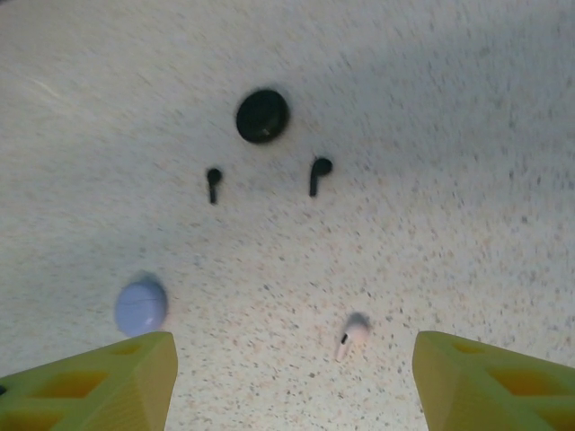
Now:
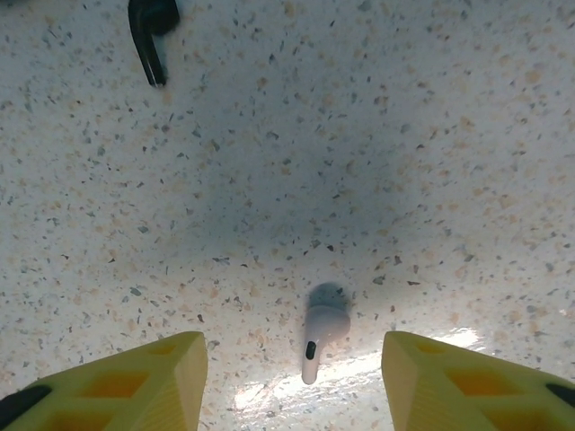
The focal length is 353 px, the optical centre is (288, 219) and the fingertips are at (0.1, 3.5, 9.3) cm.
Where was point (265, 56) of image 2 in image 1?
[364, 198]
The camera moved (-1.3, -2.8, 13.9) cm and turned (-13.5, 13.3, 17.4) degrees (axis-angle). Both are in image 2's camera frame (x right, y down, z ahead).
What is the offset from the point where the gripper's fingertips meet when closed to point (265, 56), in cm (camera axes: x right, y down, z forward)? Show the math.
Match in image 1: (364, 198)
Lens distortion: small
With the camera's turn undone = (364, 198) rotated by (13.5, -13.3, -17.4) degrees = (261, 104)
Disparity in y = 104 − 56 = 48 px
Pixels from centre = 104 − 219 = -115 px
Depth = (focal length × move down − pixels from centre × move ahead) / disparity = (353 × (-2.8) − (-115) × 13.9) / 48 = (-988.4 − (-1598.5)) / 48 = 610.1 / 48 = 12.7 cm
Right of the camera = (x − centre x) × depth / focal length = (265 − 288) × 12.7 / 353 = -0.8 cm
Down from the camera = (y − centre y) × depth / focal length = (56 − 219) × 12.7 / 353 = -5.9 cm
From the fingertips = (right, down, depth) − fingertips = (-0.8, -5.9, 12.7) − (0.1, 3.5, 9.3) = (-0.9, -9.4, 3.4) cm
Between the fingers? no
